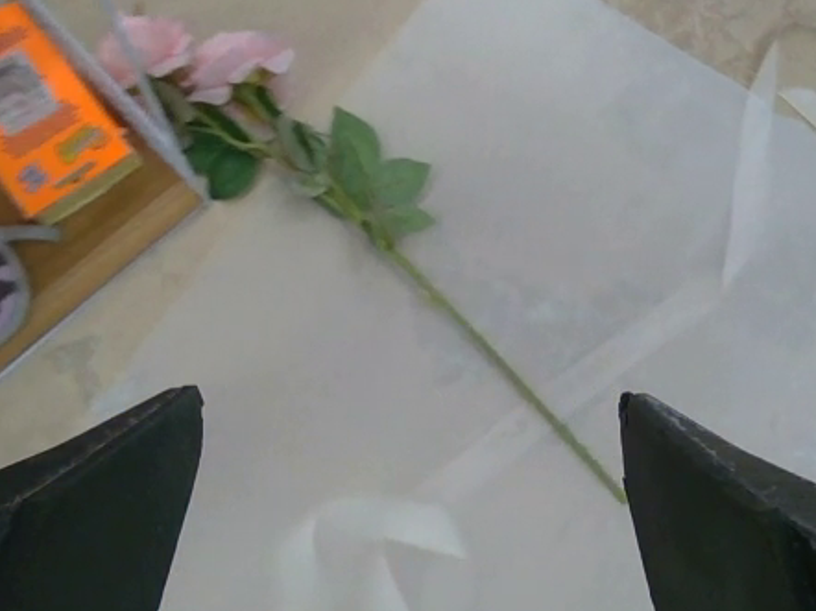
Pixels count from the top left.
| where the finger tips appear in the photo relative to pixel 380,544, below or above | above |
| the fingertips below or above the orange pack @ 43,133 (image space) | below |
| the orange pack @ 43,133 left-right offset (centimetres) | 23 to the left |
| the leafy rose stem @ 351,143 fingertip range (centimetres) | 37 |
